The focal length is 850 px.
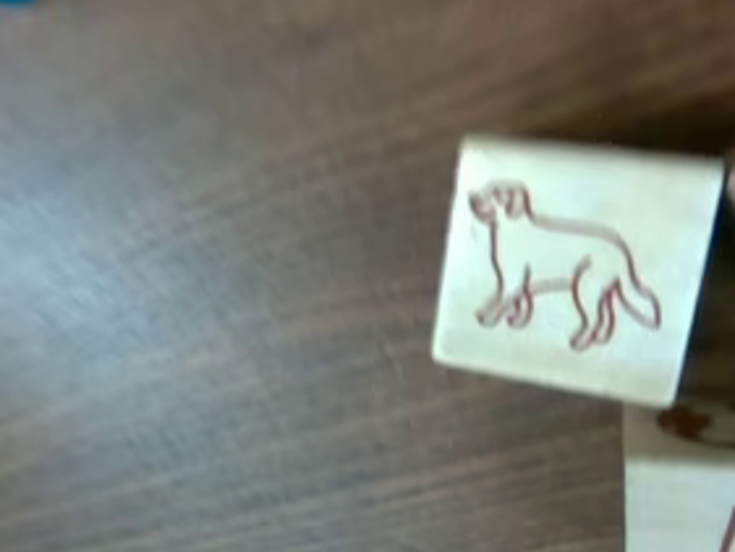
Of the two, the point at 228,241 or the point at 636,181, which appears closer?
the point at 636,181

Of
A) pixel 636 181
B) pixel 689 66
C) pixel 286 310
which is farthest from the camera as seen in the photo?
pixel 286 310

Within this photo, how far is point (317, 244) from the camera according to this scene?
0.146m

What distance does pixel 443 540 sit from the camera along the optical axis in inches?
5.82

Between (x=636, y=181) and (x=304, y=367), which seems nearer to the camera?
(x=636, y=181)

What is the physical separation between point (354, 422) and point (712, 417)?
57 millimetres

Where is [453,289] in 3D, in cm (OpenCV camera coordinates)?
(1.1, 0.2, 11.0)

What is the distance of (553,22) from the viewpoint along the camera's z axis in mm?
131

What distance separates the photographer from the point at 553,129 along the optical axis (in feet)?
0.437

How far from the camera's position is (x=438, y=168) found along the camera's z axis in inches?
5.46

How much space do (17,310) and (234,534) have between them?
0.063 meters

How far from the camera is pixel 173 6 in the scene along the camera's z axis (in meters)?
0.147

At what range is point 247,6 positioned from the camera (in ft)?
0.470

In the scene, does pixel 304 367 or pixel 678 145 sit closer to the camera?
pixel 678 145

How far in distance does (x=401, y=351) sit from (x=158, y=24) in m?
0.071

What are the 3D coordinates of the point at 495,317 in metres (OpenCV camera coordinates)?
(0.016, 0.005, 0.109)

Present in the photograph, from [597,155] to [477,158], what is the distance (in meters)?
0.014

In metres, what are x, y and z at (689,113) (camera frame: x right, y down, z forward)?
(0.045, -0.023, 0.128)

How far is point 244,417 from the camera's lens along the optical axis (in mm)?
155

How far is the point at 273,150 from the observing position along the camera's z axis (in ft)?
0.478

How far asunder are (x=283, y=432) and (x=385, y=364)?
24mm

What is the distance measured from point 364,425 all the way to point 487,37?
0.067 metres

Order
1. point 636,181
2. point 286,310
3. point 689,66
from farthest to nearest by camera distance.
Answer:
1. point 286,310
2. point 689,66
3. point 636,181
